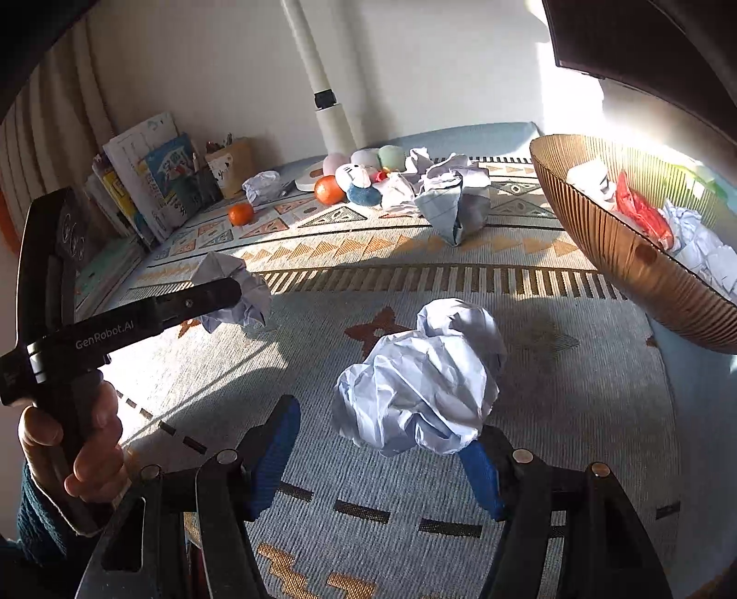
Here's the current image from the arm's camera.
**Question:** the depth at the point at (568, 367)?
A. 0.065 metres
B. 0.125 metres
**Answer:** B.

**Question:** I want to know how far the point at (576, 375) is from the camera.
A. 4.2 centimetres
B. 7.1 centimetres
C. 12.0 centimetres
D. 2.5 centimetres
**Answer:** C.

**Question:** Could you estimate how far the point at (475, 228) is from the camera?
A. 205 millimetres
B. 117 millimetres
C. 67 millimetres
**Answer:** A.

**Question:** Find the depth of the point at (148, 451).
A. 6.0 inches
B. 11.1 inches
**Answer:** A.

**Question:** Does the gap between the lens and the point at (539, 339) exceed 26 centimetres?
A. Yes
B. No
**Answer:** B.

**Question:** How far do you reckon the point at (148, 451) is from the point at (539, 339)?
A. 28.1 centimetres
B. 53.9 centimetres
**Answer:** A.

